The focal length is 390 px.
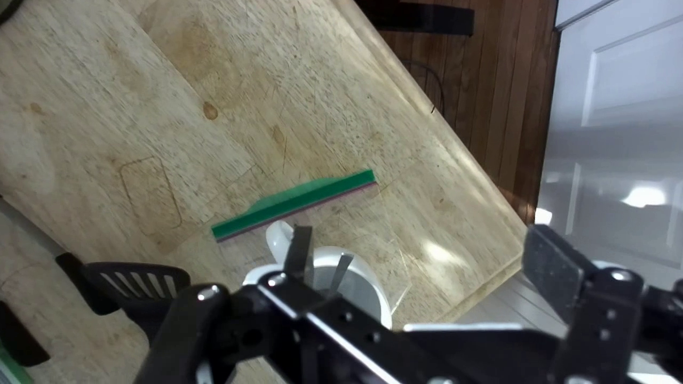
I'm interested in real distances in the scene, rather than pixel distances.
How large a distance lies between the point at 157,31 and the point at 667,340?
41.4 centimetres

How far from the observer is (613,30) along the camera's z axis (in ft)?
3.592

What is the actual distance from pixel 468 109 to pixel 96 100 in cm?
118.7

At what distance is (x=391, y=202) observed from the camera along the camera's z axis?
0.387 meters

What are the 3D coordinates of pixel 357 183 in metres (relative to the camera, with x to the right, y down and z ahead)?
(0.013, -0.011, 0.383)

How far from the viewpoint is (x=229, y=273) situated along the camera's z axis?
386 millimetres

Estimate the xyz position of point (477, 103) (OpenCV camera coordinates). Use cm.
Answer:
(45.3, -31.3, 133.5)

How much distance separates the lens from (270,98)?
0.373m

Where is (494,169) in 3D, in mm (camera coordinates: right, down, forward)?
(521, -87, 1359)

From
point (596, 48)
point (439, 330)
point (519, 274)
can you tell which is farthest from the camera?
point (596, 48)

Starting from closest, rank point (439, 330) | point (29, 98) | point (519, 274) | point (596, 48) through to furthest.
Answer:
point (439, 330), point (29, 98), point (519, 274), point (596, 48)

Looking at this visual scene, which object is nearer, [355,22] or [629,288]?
[629,288]

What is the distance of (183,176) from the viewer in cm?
37.6

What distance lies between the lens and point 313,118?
1.236ft

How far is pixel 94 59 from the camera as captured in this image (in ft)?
1.191

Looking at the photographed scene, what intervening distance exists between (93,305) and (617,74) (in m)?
1.265

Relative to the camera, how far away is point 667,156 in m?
0.865

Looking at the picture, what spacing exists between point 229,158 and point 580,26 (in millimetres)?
1317

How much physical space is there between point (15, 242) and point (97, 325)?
10.9 centimetres

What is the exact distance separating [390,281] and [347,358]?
32.1 centimetres

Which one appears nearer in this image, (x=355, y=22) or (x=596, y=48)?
(x=355, y=22)

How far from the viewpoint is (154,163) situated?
374 mm

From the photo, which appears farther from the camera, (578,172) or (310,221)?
(578,172)
